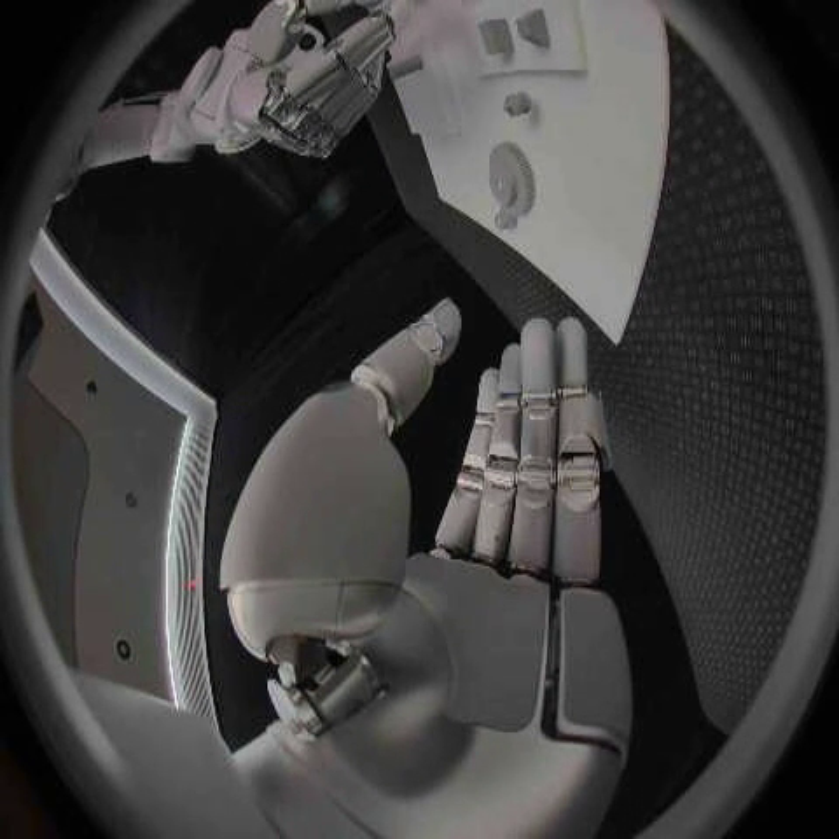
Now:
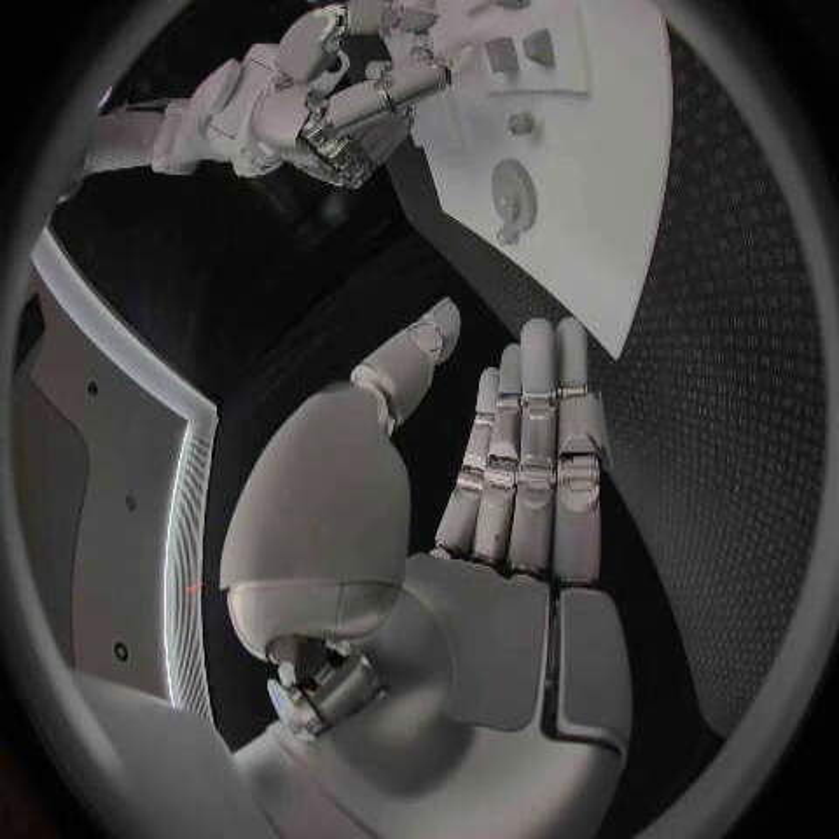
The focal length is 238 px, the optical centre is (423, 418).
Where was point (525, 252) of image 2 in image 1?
[523, 236]
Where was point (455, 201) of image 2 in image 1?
[452, 187]
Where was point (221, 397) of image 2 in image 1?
[220, 393]
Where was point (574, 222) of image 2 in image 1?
[572, 204]
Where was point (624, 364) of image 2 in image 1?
[625, 348]
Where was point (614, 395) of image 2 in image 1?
[614, 382]
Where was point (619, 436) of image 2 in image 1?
[619, 423]
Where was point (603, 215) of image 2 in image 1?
[602, 196]
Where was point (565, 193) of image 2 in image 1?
[563, 174]
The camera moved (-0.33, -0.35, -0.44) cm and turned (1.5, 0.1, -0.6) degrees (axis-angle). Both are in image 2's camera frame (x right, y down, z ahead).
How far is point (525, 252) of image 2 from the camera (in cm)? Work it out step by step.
Match in image 1: (523, 236)
Lens distortion: too large to triangulate
Depth by eye ≈ 24.5 cm
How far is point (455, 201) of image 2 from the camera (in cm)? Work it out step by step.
Match in image 1: (452, 187)
Lens distortion: too large to triangulate
Depth by eye ≈ 34.9 cm
